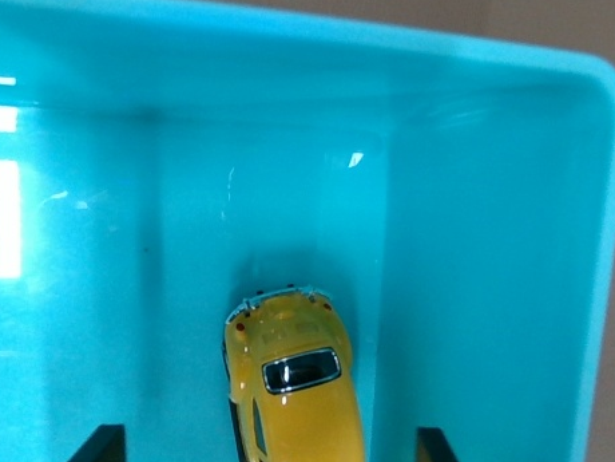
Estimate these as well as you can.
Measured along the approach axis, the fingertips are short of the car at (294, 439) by 1cm.
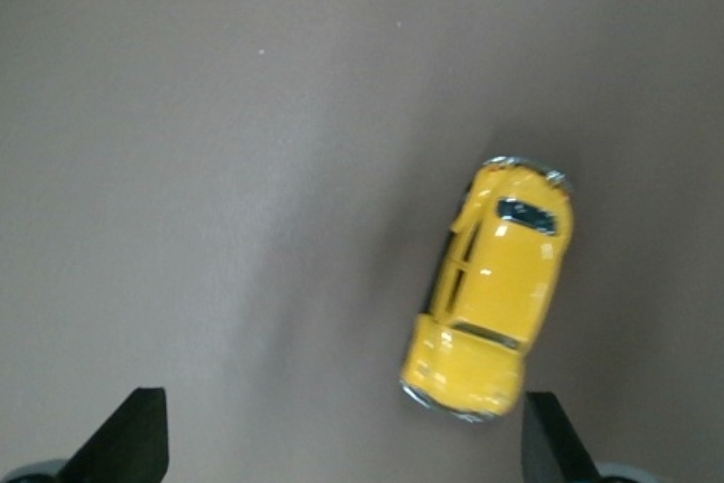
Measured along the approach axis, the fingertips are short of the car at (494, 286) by 7cm.
